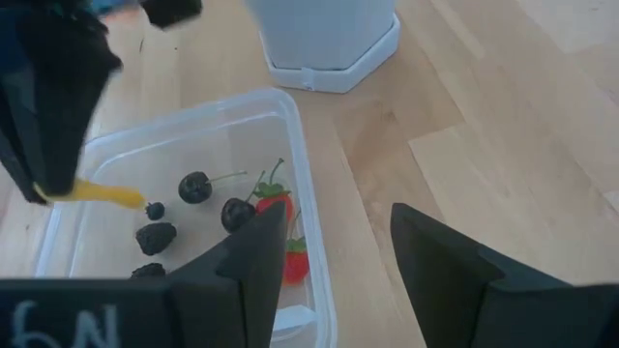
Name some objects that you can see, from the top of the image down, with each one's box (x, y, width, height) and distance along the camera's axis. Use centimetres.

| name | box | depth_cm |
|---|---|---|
| white plastic pot | [246, 0, 153, 93] | 23.5 |
| clear plastic container | [36, 89, 301, 259] | 21.8 |
| blueberry | [178, 171, 35, 33] | 23.8 |
| blueberry | [221, 198, 35, 35] | 21.6 |
| blueberry | [145, 202, 20, 18] | 24.8 |
| blueberry | [135, 222, 42, 34] | 22.7 |
| red strawberry | [282, 237, 28, 49] | 19.7 |
| blueberry | [130, 263, 36, 15] | 21.8 |

